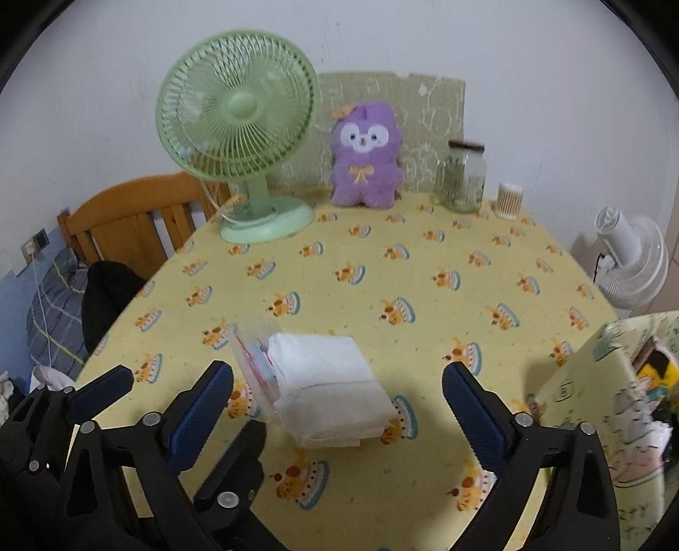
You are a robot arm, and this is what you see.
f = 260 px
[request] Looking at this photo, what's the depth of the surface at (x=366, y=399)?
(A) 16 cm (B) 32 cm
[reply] A
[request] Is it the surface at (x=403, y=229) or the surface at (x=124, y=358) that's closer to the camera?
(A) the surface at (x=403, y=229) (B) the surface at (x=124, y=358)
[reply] B
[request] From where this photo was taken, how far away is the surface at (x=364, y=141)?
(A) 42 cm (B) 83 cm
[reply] A
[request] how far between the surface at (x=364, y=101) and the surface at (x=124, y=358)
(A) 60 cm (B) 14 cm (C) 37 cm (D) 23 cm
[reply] A
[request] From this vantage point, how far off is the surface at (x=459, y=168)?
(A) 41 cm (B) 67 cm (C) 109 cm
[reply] A
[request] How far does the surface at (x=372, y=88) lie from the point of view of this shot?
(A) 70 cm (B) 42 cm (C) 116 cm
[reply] B
